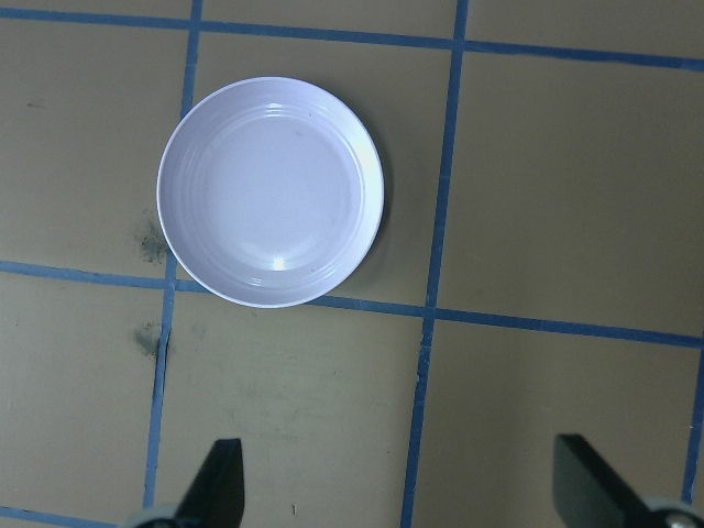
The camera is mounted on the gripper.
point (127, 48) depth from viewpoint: 47.0 centimetres.
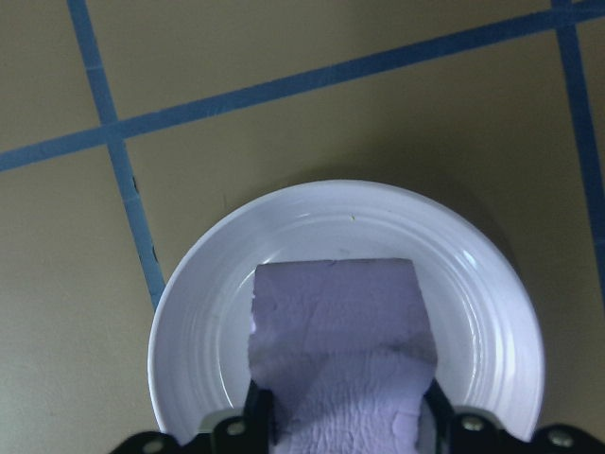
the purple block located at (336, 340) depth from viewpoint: 13.3 centimetres.
